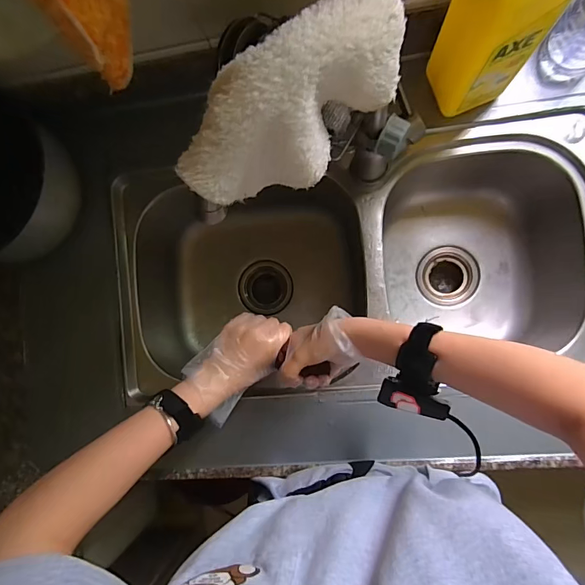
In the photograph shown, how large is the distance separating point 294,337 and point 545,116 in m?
0.47

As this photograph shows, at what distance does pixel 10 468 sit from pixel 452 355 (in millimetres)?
718

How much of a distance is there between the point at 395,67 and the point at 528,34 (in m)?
0.23

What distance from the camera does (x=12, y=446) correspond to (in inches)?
24.52

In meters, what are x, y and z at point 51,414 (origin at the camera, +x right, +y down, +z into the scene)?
(-0.411, 0.211, 0.635)

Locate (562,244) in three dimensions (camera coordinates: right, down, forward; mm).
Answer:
(466, -78, 722)

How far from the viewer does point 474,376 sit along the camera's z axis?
1.161 ft

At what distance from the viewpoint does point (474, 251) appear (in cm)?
76.5

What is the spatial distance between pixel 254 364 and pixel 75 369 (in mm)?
366

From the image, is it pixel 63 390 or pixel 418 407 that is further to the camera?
pixel 63 390

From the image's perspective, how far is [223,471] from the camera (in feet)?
1.90

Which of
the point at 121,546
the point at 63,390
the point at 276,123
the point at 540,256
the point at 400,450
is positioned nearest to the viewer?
the point at 276,123

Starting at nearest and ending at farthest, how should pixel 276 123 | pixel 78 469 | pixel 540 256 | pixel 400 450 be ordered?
pixel 276 123 < pixel 78 469 < pixel 400 450 < pixel 540 256

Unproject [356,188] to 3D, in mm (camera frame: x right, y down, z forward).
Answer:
(92, -150, 605)

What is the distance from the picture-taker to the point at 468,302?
29.66 inches

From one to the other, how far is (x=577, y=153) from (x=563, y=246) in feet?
0.64

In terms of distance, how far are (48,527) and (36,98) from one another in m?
0.55

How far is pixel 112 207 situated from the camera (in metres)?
0.64

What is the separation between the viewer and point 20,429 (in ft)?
2.05

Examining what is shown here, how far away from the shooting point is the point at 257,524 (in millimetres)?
358

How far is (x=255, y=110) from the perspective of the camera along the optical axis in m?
0.25

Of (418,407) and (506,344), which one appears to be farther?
(418,407)

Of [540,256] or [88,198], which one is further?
[540,256]
